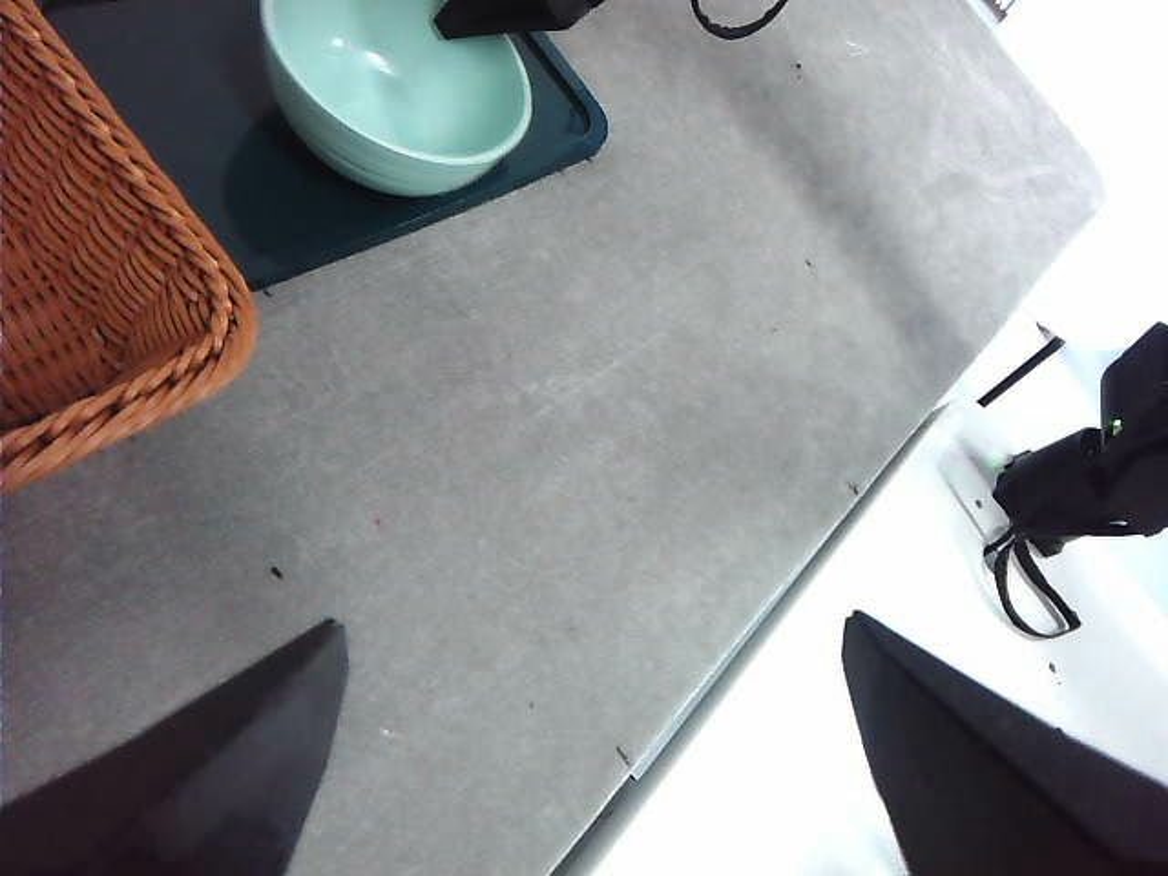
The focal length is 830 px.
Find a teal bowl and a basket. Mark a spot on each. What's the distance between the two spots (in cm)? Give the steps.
Teal bowl: at (411, 110), depth: about 42.8 cm
Basket: at (128, 309), depth: about 29.7 cm
Difference in the image plane: about 14.2 cm
Depth difference = 42.8 - 29.7 = 13.1 cm
Straight-line distance = sqrt(difference in the image plane^2 + depth difference^2) = sqrt(14.2^2 + 13.1^2) = 19.3 cm
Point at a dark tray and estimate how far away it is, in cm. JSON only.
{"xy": [176, 64], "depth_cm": 37.6}
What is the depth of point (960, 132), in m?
0.73
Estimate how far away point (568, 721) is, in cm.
34.5
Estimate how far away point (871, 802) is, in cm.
39.9
